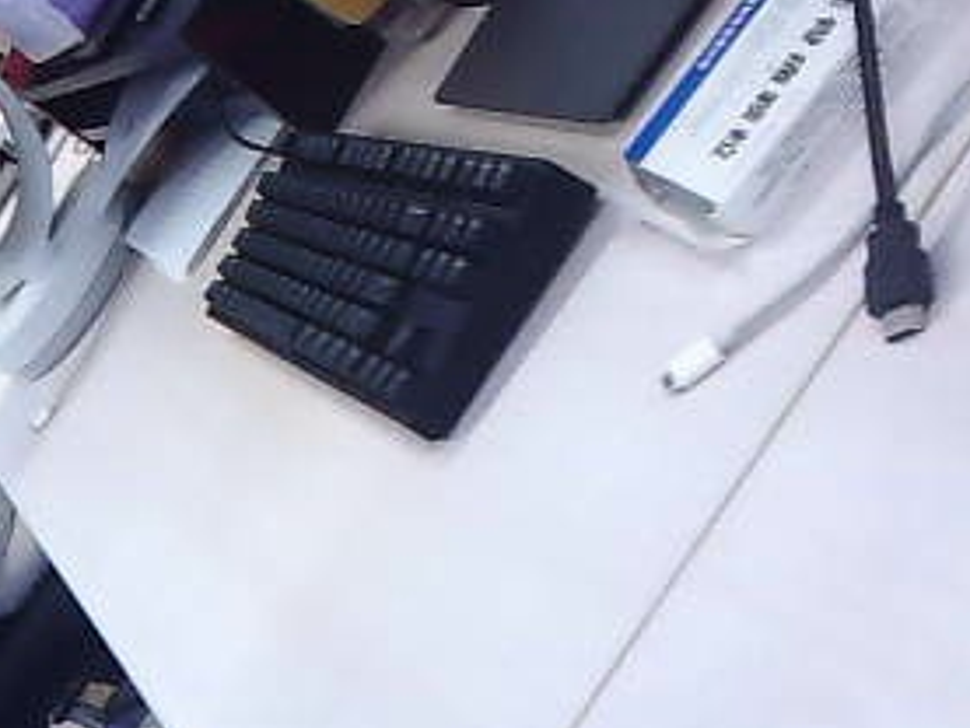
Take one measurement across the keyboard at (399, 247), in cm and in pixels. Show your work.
Real span ≈ 12.9 cm
Opposite edges: (325, 380), (454, 151)
Span in the image = sqrt((454 - 325)^2 + (380 - 151)^2) = 263 px
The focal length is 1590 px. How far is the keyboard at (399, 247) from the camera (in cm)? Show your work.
Depth = focal length * real span / span in the image = 1590 * 12.9 / 263 = 78.0 cm
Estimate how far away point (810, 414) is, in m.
0.532
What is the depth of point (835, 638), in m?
0.471
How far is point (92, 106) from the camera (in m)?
1.368
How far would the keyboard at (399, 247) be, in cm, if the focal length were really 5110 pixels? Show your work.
Depth = focal length * real span / span in the image = 5110 * 12.9 / 263 = 250.6 cm
